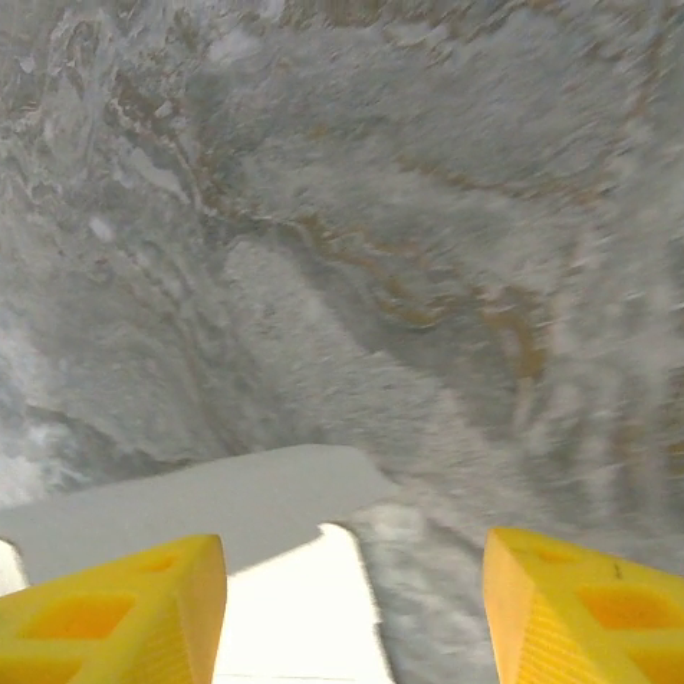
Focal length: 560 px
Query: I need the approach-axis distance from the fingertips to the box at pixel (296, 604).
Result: 0.102 m.
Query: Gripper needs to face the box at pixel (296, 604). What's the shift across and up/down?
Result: Left 0.023 m; down 0.133 m.
